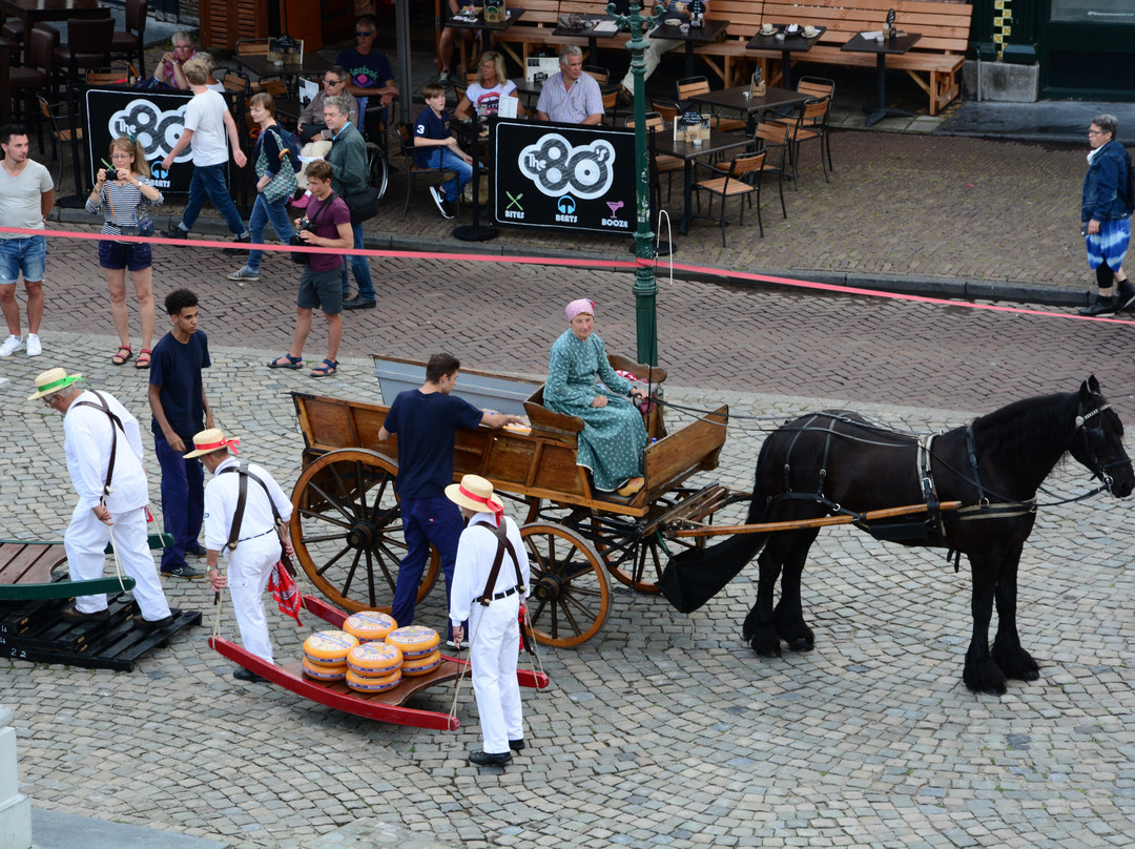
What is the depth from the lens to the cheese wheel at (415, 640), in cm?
1625.0
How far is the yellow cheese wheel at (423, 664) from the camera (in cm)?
1621.9
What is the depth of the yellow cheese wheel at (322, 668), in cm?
1606.2
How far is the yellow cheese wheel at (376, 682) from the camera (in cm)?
1587.5
